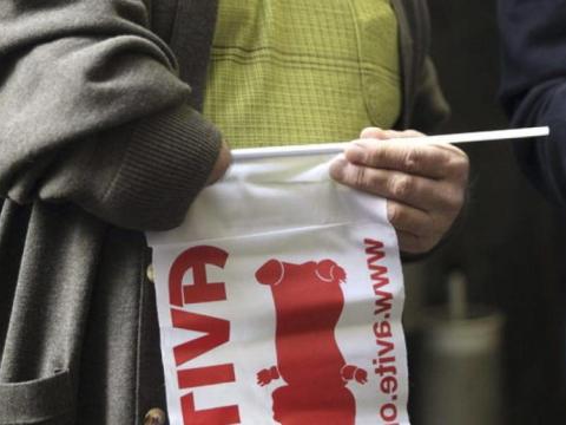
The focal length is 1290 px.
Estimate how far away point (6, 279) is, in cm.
101.2
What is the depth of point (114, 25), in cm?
92.2
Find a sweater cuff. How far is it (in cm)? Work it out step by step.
Position in the image: (162, 170)
Endpoints: (122, 226), (201, 115)
Apparent size = sqrt((201 - 122)**2 + (226 - 115)**2) = 136 px
True size ~ 9.9 cm
Depth = focal length * true size / apparent size = 1290 * 9.9 / 136 = 93.9 cm
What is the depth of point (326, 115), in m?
1.079
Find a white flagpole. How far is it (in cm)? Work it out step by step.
Position in the image: (425, 138)
Endpoints: (231, 155), (547, 131)
Apparent size = sqrt((547 - 231)**2 + (155 - 131)**2) = 317 px
True size ~ 24.6 cm
Depth = focal length * true size / apparent size = 1290 * 24.6 / 317 = 100.1 cm
